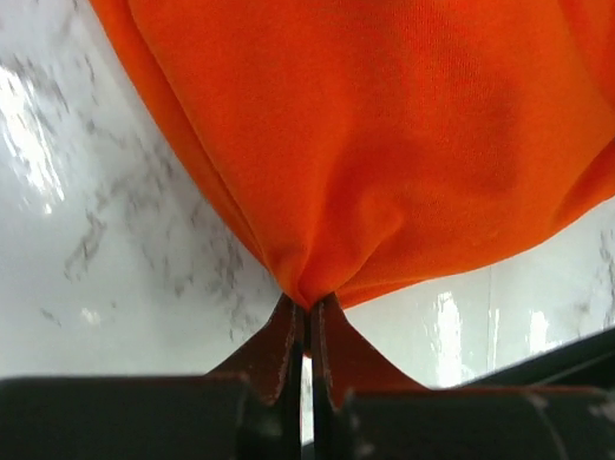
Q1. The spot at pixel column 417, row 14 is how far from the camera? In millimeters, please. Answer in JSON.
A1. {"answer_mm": 122}

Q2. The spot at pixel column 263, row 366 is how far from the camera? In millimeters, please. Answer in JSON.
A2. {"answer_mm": 85}

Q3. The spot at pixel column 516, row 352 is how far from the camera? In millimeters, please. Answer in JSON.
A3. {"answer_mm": 198}

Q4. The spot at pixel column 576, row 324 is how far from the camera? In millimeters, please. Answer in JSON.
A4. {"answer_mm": 206}

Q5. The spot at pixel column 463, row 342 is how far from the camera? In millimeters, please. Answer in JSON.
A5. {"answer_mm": 186}

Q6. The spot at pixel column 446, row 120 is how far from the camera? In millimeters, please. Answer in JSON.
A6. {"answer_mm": 138}

